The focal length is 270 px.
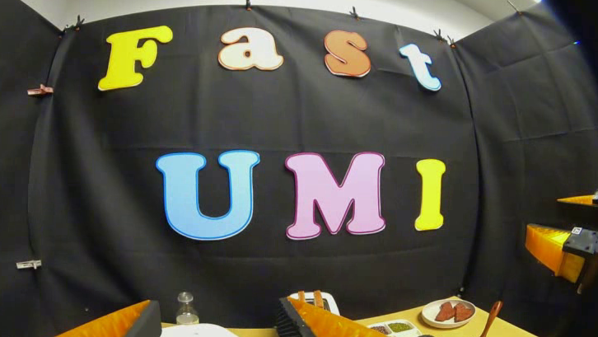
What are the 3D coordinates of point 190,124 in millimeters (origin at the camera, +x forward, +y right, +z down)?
(780, -339, -167)

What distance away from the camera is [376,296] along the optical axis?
2.778ft

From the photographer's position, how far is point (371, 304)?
0.838 m

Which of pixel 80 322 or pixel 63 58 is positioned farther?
pixel 63 58

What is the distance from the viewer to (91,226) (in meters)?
0.632

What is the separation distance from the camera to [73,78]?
66.9 cm

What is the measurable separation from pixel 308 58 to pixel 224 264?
0.858 meters

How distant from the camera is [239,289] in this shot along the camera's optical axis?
0.743 metres

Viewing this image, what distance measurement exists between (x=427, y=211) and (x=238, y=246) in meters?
0.722

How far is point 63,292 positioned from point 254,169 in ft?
2.818

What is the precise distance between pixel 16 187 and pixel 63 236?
0.874 ft

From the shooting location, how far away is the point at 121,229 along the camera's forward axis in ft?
2.145

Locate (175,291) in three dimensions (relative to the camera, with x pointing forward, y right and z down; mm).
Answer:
(679, -364, 447)

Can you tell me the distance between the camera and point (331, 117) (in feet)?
2.899

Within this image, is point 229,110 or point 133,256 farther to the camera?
point 229,110

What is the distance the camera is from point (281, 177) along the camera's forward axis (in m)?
0.826

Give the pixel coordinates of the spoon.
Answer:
(485, 329)
